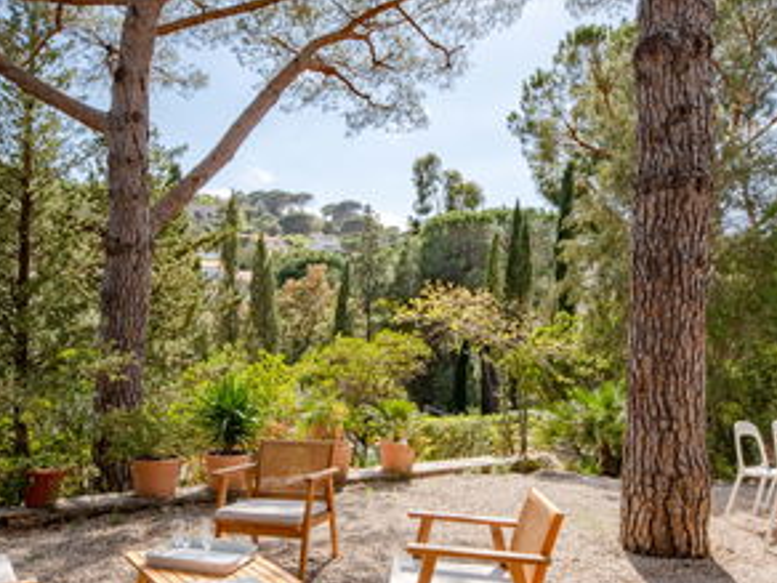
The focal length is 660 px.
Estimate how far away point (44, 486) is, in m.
4.67
